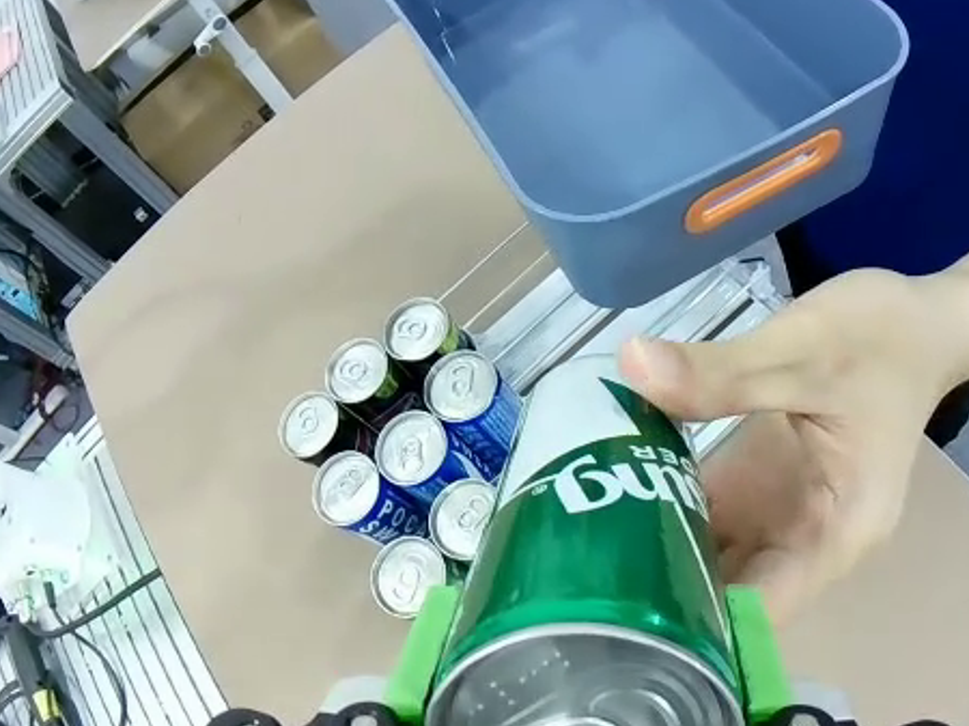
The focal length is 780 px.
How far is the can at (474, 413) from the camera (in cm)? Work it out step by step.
Actual size ≈ 4.9 cm
Edge pixels: (451, 432), (508, 386)
Size in the image = √((508 - 451)² + (432 - 386)²) = 73 px
Distance from the camera = focal length · actual size / size in the image = 780 · 4.9 / 73 = 52.4 cm
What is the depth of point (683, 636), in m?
0.103
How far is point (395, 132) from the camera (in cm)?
80.2
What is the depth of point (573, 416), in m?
0.170
